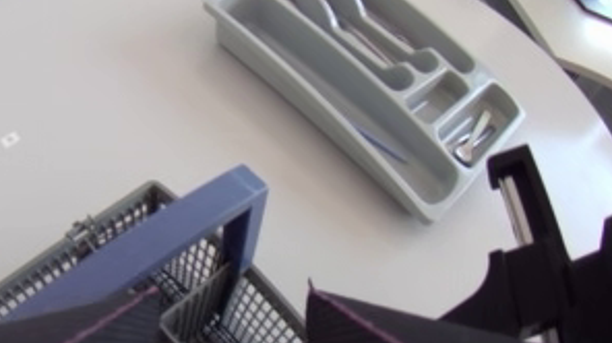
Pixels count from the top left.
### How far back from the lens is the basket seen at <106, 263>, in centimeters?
Its depth is about 14.7 cm.

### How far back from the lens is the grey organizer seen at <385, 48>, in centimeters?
Its depth is about 62.9 cm.

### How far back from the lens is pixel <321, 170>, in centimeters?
Its depth is about 48.3 cm.

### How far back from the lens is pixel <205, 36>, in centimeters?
Its depth is about 56.9 cm.

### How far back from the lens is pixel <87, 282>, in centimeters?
Its depth is about 14.1 cm.

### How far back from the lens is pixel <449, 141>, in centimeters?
Its depth is about 55.7 cm.

